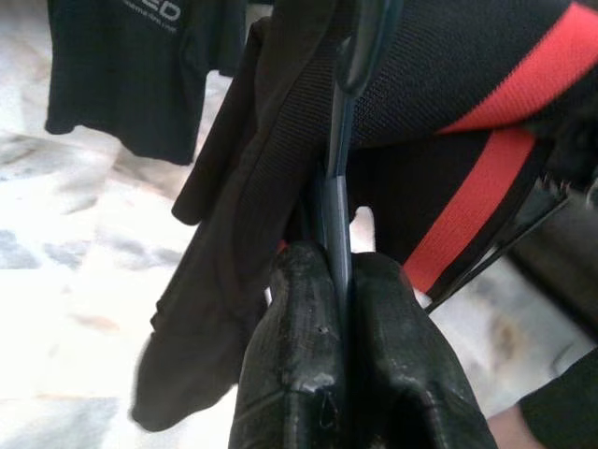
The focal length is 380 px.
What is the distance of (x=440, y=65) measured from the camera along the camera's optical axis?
0.096 metres

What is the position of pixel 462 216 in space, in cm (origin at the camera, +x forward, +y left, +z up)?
(12.4, -5.3, 0.4)

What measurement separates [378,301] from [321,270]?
0.52 inches

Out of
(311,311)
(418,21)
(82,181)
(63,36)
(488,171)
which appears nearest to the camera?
(311,311)

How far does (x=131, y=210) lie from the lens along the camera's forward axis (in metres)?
0.976

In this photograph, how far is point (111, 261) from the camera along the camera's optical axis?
88.2cm

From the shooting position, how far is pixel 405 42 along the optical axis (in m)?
0.094

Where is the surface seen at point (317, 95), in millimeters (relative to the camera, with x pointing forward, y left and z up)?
(90, -4, 31)

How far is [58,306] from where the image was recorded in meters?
0.792

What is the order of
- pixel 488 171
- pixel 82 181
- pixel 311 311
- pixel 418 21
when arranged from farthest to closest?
1. pixel 82 181
2. pixel 488 171
3. pixel 418 21
4. pixel 311 311

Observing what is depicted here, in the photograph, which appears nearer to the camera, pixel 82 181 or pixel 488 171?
pixel 488 171

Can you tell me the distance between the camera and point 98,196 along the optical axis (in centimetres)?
96.4

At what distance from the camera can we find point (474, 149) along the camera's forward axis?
119 millimetres

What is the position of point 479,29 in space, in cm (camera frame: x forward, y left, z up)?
(9.6, -4.6, 5.1)

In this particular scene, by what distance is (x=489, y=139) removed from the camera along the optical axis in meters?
0.117

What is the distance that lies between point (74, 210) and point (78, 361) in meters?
0.368

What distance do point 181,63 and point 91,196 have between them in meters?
0.426

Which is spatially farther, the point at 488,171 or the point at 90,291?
the point at 90,291

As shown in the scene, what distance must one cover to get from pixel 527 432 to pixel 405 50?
74.4cm

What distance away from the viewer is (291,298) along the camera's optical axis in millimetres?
67

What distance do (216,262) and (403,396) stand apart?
0.109m

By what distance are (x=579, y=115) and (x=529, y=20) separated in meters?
0.032

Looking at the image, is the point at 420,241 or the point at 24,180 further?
the point at 24,180
